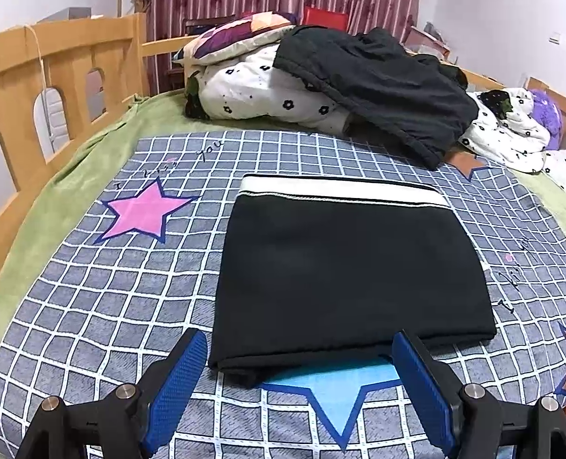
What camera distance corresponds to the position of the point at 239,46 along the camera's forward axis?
66.6cm

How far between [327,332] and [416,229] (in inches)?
7.71

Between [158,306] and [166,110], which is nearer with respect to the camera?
[158,306]

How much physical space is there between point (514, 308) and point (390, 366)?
0.233 m

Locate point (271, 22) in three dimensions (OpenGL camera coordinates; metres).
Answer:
(-0.041, 0.599, -0.676)

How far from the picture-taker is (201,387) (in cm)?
22.0

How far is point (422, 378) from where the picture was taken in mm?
77

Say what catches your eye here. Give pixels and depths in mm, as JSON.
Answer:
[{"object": "checked grey bedspread", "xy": [117, 306], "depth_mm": 289}, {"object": "black pants", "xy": [347, 273], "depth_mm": 297}]

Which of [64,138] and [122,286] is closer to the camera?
[122,286]

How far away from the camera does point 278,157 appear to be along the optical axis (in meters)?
0.589

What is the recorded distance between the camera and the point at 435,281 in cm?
28.9

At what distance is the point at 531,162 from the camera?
2.602 ft

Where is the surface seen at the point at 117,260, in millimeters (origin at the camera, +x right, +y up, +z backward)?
(-226, -38, -348)

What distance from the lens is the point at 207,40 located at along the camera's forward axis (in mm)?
656

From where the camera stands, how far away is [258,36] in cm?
67.3

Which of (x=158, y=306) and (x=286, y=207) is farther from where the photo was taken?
(x=286, y=207)

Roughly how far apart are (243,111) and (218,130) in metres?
0.081

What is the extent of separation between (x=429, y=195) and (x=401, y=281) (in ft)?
0.566
